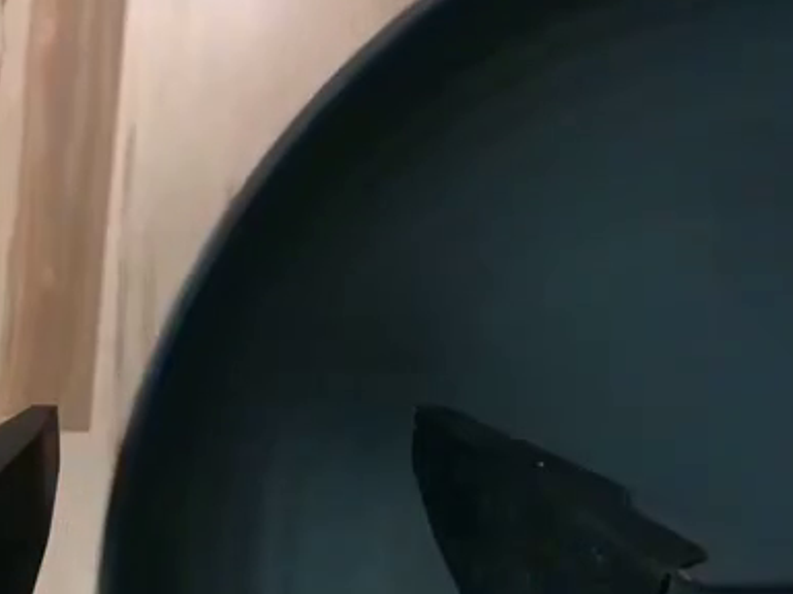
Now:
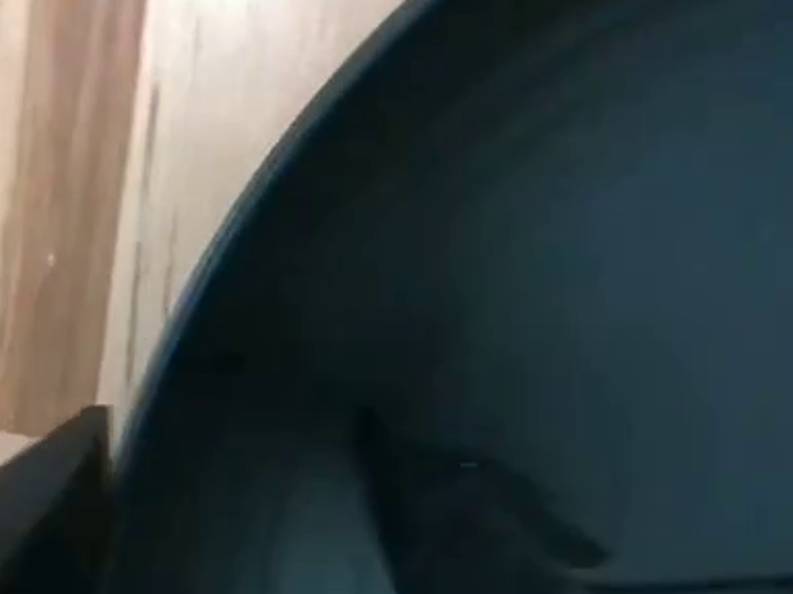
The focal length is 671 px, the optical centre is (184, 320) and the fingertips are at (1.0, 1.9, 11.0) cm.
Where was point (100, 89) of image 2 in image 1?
[87, 130]
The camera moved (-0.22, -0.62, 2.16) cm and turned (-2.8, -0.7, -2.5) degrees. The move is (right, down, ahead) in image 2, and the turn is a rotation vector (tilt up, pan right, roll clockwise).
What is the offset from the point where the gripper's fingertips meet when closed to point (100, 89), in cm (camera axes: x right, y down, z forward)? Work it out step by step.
Match in image 1: (87, 130)
Lens distortion: small
Without the rotation = (87, 130) rotated by (2.8, 0.7, 2.5) degrees = (103, 90)
Parallax in x = 103 - 100 = 3 px, too small to triangulate
Depth: about 10.9 cm
Right of the camera = (x - centre x) * depth / focal length = (100 - 184) * 10.9 / 671 = -1.4 cm
Down from the camera = (y - centre y) * depth / focal length = (89 - 320) * 10.9 / 671 = -3.8 cm
Offset = (right, down, depth) - fingertips = (-1.4, -3.8, 10.9) - (1.0, 1.9, 11.0) = (-2.4, -5.7, -0.1) cm
Between the fingers? no
